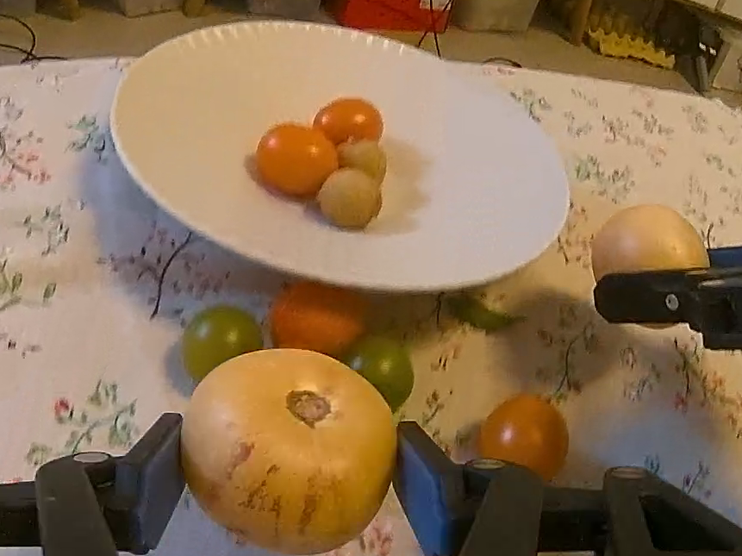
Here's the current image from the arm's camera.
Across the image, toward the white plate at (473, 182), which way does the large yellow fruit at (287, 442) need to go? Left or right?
Right
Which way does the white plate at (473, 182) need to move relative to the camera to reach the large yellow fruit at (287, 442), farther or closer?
Closer
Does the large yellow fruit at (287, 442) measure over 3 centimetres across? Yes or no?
Yes
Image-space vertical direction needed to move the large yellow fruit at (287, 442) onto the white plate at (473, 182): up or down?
Up
